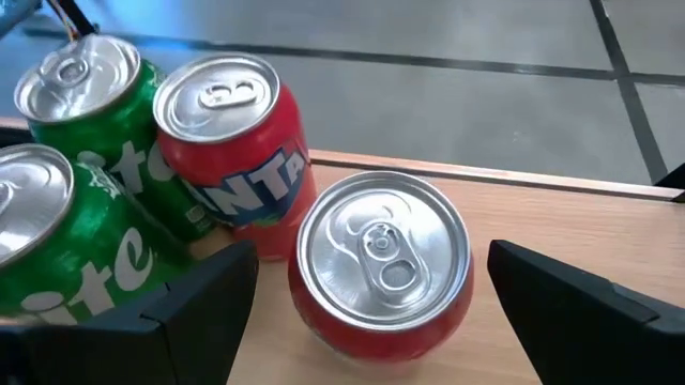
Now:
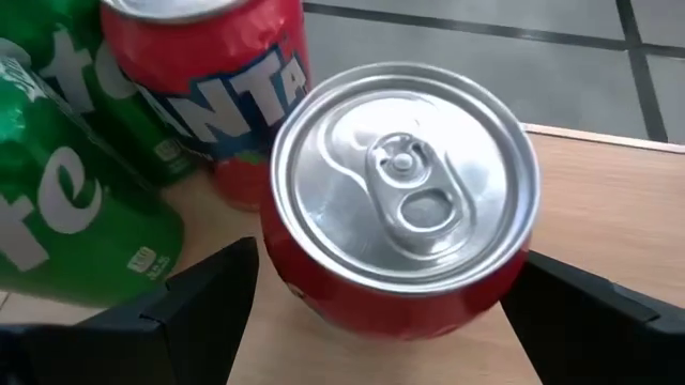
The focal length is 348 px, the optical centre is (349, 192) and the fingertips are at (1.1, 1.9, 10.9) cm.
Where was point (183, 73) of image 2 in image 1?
[215, 173]
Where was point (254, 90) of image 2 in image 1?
[265, 178]
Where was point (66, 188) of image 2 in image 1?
[131, 257]
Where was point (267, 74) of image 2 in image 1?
[275, 167]
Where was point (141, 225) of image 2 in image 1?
[178, 278]
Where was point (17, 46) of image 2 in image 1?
[97, 155]
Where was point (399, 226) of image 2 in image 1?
[380, 287]
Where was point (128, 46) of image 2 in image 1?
[177, 156]
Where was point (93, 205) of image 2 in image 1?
[147, 267]
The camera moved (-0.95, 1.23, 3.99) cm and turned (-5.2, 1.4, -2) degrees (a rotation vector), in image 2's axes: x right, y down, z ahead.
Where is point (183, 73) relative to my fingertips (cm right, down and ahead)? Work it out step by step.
Match in image 1: (215, 173)
Lens distortion: small
Without the rotation = (215, 173) rotated by (5.2, -1.4, 2) degrees = (205, 136)
Parallax in y = 136 − 73 = 63 px
Pixels from centre = 136 − 192 = -56 px
Depth = (focal length × move down − pixels from centre × move ahead) ÷ parallax = (348 × 1.23 − (-56) × 3.99) ÷ 63 = (428.04 − (-223.44)) ÷ 63 = 651.48 ÷ 63 = 10.3 cm
Right of the camera = (x − centre x) × depth ÷ focal length = (183 − 349) × 10.3 ÷ 348 = -4.9 cm
Down from the camera = (y − centre y) × depth ÷ focal length = (73 − 192) × 10.3 ÷ 348 = -3.5 cm
Offset = (right, down, depth) − fingertips = (-4.9, -3.5, 10.3) − (1.1, 1.9, 10.9) = (-6.0, -5.4, -0.6) cm
Between the fingers? no
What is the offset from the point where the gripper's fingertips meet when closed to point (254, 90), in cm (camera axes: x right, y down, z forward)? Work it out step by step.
Match in image 1: (265, 178)
Lens distortion: small
Without the rotation = (265, 178) rotated by (5.2, -1.4, 2) degrees = (256, 143)
Parallax in y = 143 − 90 = 53 px
Pixels from centre = 143 − 192 = -49 px
Depth = (focal length × move down − pixels from centre × move ahead) ÷ parallax = (348 × 1.23 − (-49) × 3.99) ÷ 53 = (428.04 − (-195.51)) ÷ 53 = 623.55 ÷ 53 = 11.8 cm
Right of the camera = (x − centre x) × depth ÷ focal length = (254 − 349) × 11.8 ÷ 348 = -3.2 cm
Down from the camera = (y − centre y) × depth ÷ focal length = (90 − 192) × 11.8 ÷ 348 = -3.5 cm
Offset = (right, down, depth) − fingertips = (-3.2, -3.5, 11.8) − (1.1, 1.9, 10.9) = (-4.3, -5.4, 0.9) cm
Between the fingers? no
